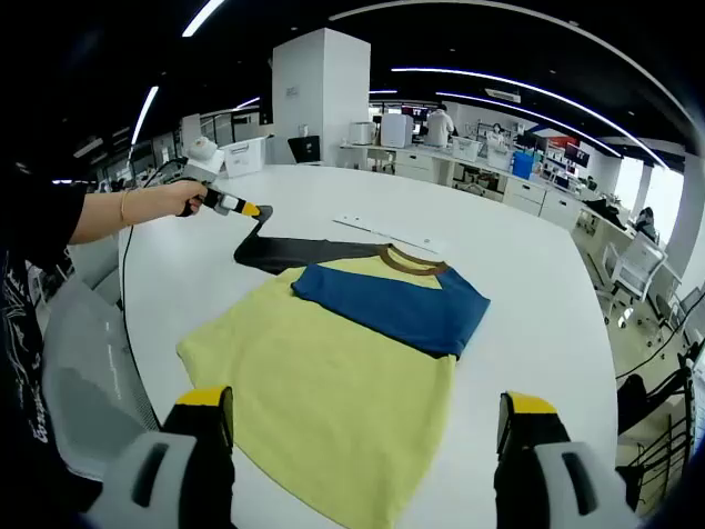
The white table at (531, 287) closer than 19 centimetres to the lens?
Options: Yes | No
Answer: No
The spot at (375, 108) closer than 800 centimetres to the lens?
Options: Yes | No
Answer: Yes
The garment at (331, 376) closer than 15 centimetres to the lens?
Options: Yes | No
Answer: No
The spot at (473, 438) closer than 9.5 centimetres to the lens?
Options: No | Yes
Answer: No
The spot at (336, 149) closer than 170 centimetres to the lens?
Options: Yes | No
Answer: No
